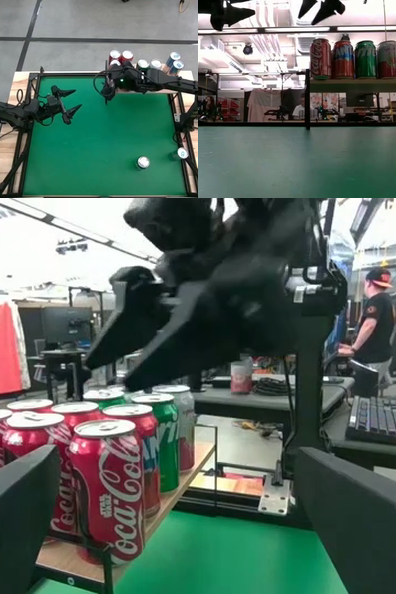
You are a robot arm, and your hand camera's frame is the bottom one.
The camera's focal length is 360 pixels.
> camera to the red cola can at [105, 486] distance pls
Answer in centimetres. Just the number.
29
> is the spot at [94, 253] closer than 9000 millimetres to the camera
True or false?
true
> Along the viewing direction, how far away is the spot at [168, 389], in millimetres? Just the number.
506
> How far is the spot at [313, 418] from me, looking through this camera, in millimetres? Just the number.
605
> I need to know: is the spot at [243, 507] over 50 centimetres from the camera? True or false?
true
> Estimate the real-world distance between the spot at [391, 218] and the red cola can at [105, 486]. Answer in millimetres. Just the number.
5780
